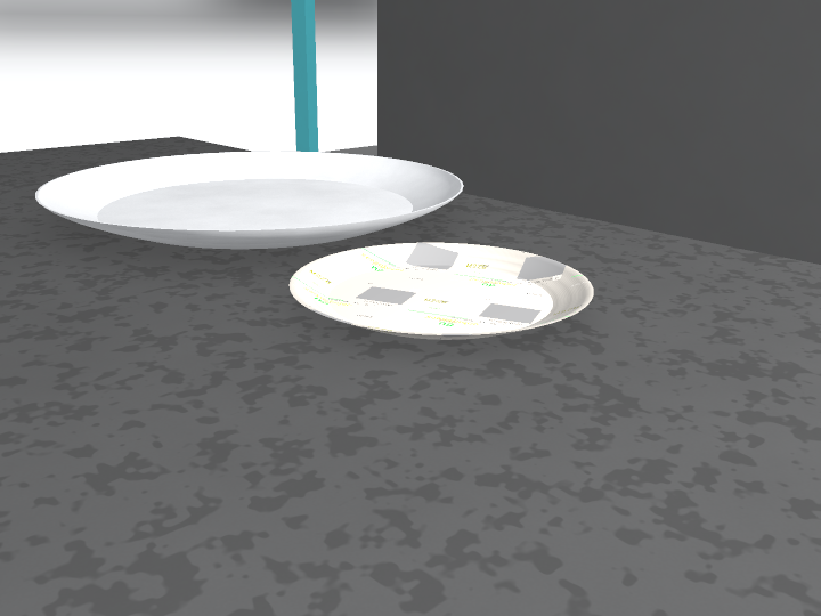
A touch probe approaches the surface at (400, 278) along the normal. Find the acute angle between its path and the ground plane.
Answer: approximately 90°
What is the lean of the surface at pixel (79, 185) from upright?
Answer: approximately 61°
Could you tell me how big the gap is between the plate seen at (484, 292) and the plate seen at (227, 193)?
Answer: approximately 13 mm
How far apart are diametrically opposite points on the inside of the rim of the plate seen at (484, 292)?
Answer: approximately 134 mm
